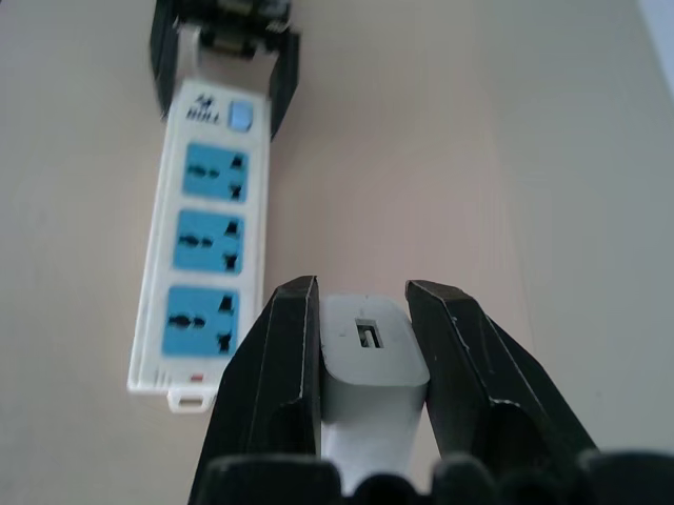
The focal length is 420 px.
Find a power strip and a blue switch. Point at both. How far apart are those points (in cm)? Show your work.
Power strip: pixel (200, 305), depth ~ 20.4 cm
Blue switch: pixel (239, 107), depth ~ 25.4 cm
Difference in the image plane ~ 11.5 cm
Depth difference = 25.4 - 20.4 = 5.0 cm
Total distance = sqrt(difference in the image plane**2 + depth difference**2) = sqrt(11.5**2 + 5.0**2) = 12.5 cm
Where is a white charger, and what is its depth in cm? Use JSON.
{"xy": [375, 374], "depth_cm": 7.8}
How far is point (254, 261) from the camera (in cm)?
22.4
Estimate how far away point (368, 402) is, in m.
0.077
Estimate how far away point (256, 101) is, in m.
0.264
